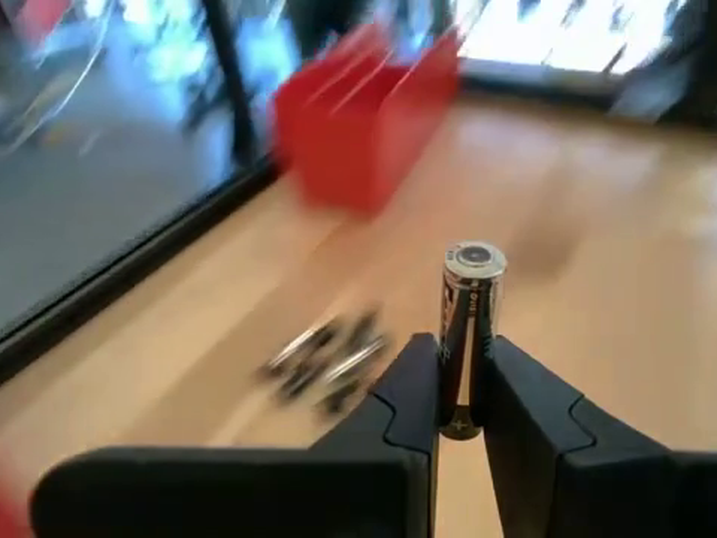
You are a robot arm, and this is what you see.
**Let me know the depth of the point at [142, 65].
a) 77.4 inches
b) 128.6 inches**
b

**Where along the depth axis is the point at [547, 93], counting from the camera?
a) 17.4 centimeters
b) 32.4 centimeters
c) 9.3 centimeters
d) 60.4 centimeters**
d

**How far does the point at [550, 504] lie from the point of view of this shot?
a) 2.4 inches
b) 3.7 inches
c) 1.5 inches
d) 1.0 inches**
a

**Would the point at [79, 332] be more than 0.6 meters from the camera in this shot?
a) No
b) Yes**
a

